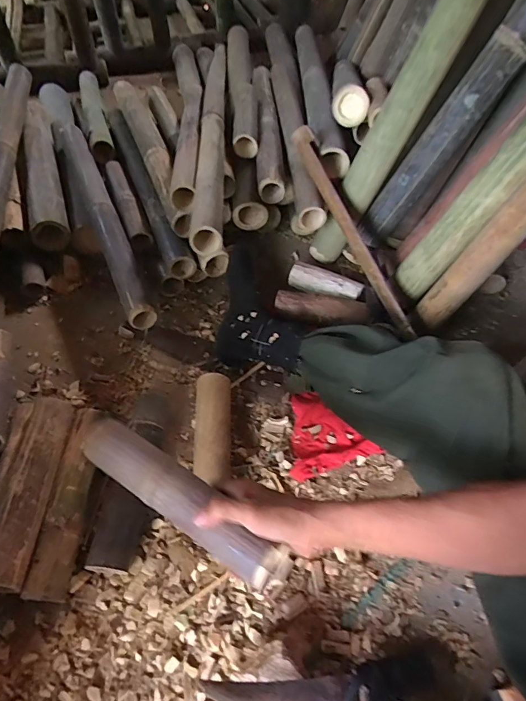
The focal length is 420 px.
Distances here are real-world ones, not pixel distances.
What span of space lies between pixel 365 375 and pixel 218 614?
380mm

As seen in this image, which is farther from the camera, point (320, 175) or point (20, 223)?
point (20, 223)

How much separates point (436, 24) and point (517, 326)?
0.566 metres

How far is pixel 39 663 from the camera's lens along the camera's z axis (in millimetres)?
518

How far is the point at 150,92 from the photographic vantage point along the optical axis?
1.247 m

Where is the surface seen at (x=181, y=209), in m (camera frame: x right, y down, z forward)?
(-0.154, -0.266, 0.808)

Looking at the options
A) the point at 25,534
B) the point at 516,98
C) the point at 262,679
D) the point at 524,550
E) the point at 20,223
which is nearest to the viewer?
the point at 524,550

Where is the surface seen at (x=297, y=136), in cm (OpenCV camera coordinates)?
(7.1, -43.2, 86.0)

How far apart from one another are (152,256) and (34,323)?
27.3 centimetres

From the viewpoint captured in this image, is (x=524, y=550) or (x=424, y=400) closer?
(x=524, y=550)

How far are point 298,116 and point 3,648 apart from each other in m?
1.127

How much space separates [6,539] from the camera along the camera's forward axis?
524 mm

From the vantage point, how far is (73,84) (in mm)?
1350

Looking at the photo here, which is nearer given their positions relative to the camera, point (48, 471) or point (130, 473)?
point (130, 473)

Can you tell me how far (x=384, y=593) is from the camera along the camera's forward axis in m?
0.568

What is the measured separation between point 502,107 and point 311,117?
45.0 centimetres

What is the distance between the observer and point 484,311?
2.864 feet

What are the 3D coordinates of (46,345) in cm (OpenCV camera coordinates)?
(-42.0, -0.8, 82.6)

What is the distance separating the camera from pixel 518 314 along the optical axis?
873 mm

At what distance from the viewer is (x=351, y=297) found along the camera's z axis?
83.9 centimetres

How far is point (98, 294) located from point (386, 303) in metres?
0.596

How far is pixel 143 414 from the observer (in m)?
0.687

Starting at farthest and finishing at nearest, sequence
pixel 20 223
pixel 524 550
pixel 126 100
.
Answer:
pixel 126 100 > pixel 20 223 > pixel 524 550
